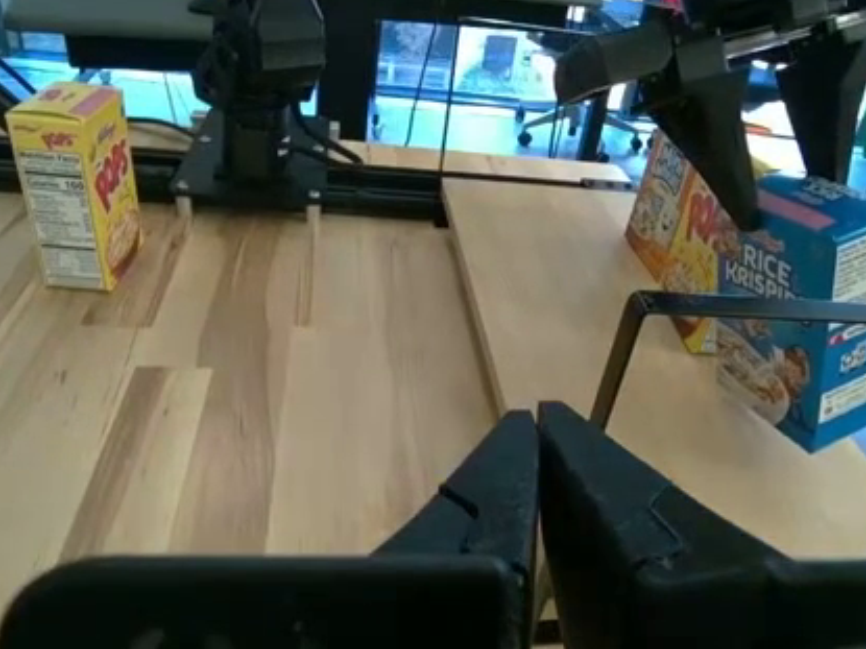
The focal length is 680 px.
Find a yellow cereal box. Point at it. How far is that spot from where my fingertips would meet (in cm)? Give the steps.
Where the fingertips would meet: at (539, 425), depth ≈ 10.9 cm
Yellow cereal box: at (67, 126), depth ≈ 39.9 cm
Forward = object depth − fingertip depth = 39.9 − 10.9 = 29.0 cm
Right of the fingertips ≈ -25.2 cm
Down from the fingertips ≈ -12.8 cm
Distance = √(forward² + right² + down²) = √(29.0² + (-25.2)² + (-12.8)²) = 40.5 cm
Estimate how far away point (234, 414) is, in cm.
38.7
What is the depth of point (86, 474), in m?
0.337
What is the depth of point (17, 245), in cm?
49.6
